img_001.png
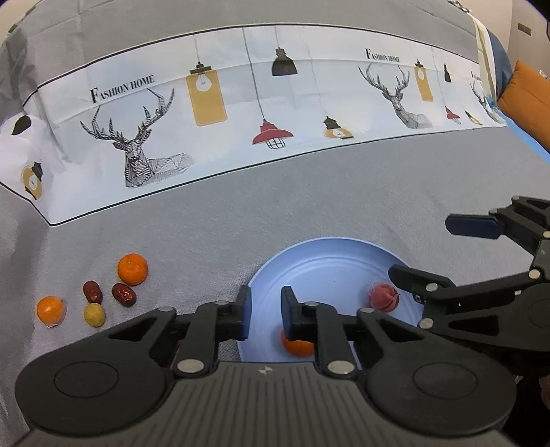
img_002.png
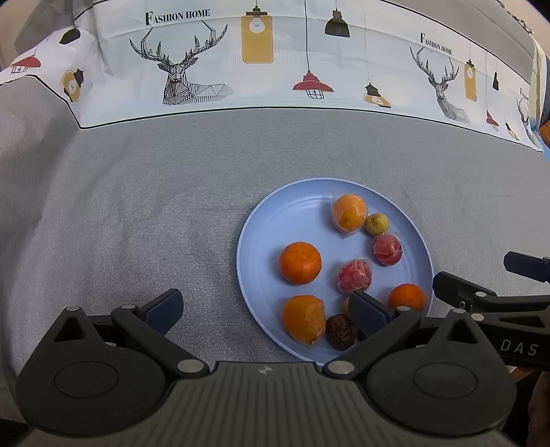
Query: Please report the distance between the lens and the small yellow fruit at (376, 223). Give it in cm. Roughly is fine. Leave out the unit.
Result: 26
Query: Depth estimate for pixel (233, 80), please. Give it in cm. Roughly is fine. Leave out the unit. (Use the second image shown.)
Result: 41
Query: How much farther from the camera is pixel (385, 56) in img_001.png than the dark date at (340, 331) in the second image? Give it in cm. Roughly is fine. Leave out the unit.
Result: 31
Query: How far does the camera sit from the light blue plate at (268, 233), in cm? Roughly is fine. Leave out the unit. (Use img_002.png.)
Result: 25
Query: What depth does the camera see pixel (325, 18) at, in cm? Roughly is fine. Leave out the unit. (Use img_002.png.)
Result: 38
